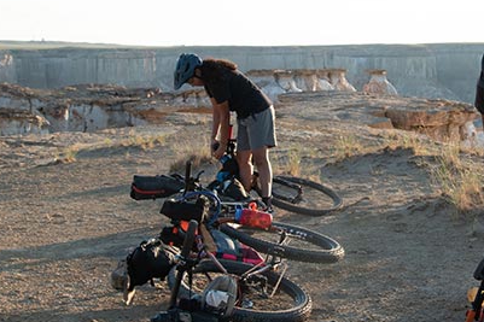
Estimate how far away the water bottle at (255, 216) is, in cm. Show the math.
Endpoints: (234, 211), (272, 219)
Real span ≈ 25.0 cm
Span in pixels = √((272 − 234)² + (219 − 211)²) = 39 px
Focal length ≈ 730 px
Depth = focal length × real span / span in pixels = 730 × 25.0 / 39 = 467.9 cm
